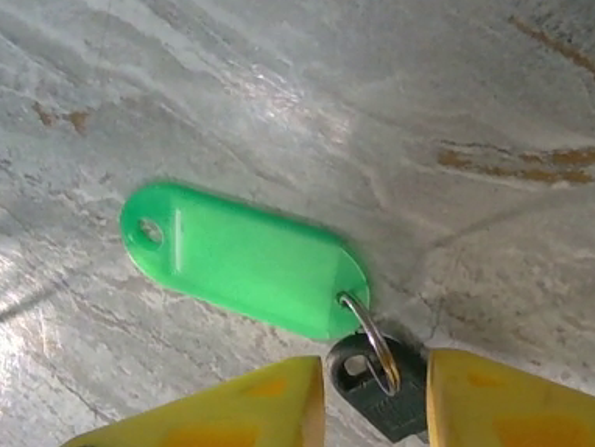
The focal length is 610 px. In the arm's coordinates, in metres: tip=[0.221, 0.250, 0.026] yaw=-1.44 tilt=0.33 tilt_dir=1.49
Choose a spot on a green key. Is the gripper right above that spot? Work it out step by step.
Green key: at (276, 268)
Spot straight below the gripper: (397, 334)
Gap right in the picture ≈ -0.022 m
Gap up in the picture ≈ 0.010 m
Picture right, in the arm's axes = (cos(yaw), sin(yaw)) = (cos(-1.44), sin(-1.44)) = (0.130, -0.991)
Picture up, in the arm's axes = (-sin(yaw), cos(yaw)) = (0.991, 0.130)
Move = gap right × picture right + gap up × picture up = -0.022 × (0.130, -0.991) + 0.010 × (0.991, 0.130) = (0.007, 0.023) m
Goal = tip + move = (0.221, 0.250) + (0.007, 0.023) = (0.228, 0.273) m
Length of the move = √(0.007² + 0.023²) = 0.024 m
Lined up (within 0.02 m)? 0.024 ≥ 0.02, so no
